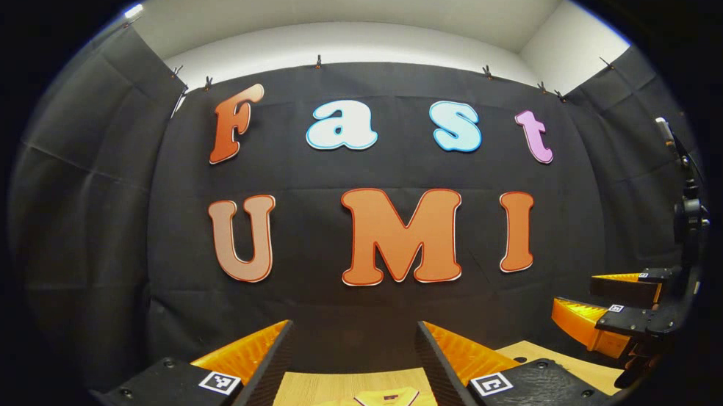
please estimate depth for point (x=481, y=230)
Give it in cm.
73.5

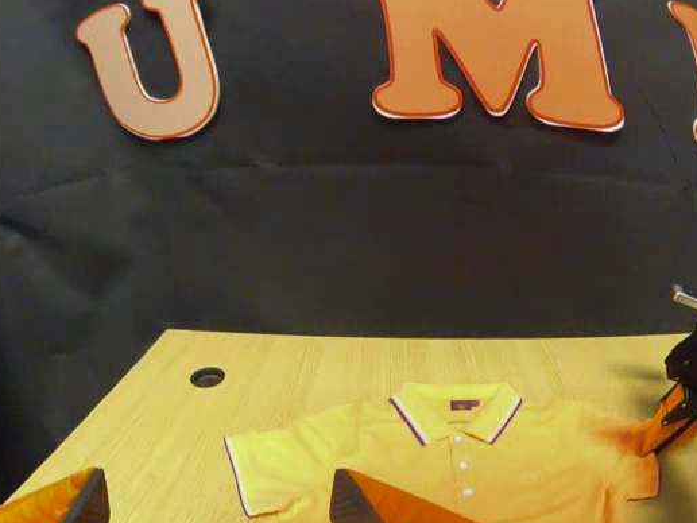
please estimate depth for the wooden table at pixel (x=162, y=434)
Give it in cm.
47.3

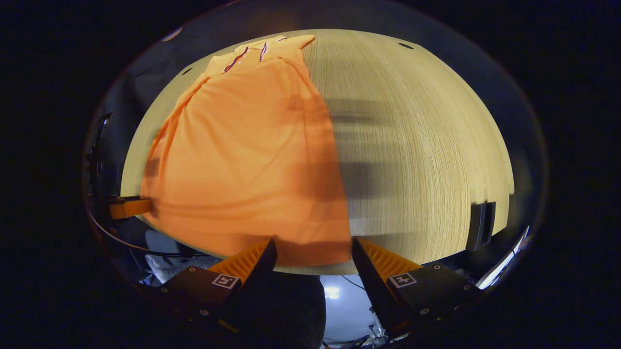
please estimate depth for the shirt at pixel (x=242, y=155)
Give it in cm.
16.4

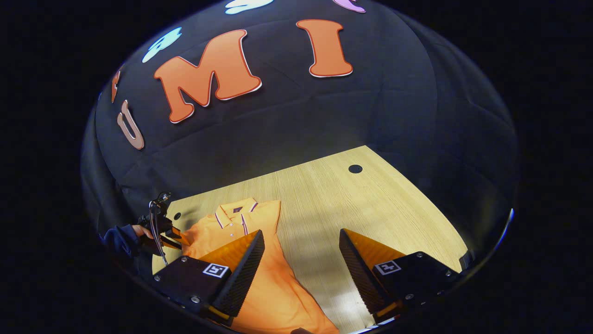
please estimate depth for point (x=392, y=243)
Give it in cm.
26.4

